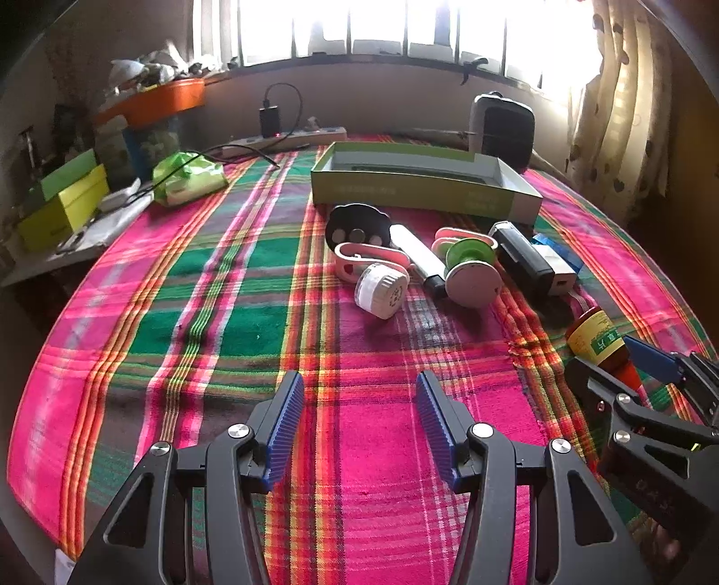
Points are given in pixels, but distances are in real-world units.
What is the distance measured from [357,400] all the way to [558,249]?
0.210 m

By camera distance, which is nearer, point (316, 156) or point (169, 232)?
point (169, 232)

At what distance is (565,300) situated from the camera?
16.6 centimetres

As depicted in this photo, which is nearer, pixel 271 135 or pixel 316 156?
pixel 316 156

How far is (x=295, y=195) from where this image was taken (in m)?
0.283

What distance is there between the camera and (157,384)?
11.9 centimetres

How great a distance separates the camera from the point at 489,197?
0.783ft

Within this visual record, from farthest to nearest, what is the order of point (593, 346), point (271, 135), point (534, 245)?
1. point (271, 135)
2. point (534, 245)
3. point (593, 346)

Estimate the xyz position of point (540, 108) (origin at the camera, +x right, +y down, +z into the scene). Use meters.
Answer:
(0.530, -0.575, 0.521)

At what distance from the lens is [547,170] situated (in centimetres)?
47.4

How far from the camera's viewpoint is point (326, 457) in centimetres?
10.2

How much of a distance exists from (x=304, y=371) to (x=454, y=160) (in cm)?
35.7

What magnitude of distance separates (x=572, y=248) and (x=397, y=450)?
0.881 ft

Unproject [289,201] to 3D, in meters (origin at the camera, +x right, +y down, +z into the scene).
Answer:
(-0.073, -0.109, 0.271)

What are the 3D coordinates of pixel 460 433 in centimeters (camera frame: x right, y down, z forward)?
(3.1, 3.9, 7.4)

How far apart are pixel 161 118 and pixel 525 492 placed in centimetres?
75.7

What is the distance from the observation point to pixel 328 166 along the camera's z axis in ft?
1.024

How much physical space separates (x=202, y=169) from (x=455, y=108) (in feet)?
2.052

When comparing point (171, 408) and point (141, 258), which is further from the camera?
point (141, 258)

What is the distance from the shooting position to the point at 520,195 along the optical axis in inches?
8.97

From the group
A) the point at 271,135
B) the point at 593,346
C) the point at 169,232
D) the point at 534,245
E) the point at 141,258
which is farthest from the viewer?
the point at 271,135

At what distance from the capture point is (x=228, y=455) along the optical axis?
6.3cm

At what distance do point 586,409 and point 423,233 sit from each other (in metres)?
0.180
